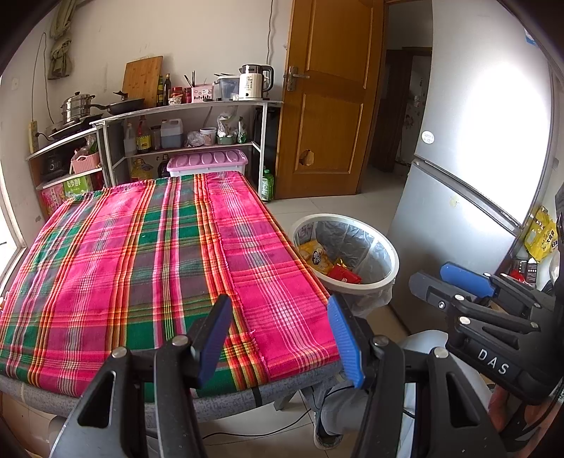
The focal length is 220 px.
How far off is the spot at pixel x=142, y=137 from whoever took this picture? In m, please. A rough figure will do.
1.2 meters

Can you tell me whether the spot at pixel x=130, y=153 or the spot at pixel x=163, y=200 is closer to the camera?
the spot at pixel x=163, y=200

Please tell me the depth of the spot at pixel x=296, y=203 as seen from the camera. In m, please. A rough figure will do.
1.6 meters

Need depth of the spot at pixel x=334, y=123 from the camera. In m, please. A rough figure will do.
1.4 meters

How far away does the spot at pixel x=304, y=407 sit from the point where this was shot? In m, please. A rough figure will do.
0.5 meters

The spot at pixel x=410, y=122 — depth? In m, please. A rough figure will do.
2.5 meters

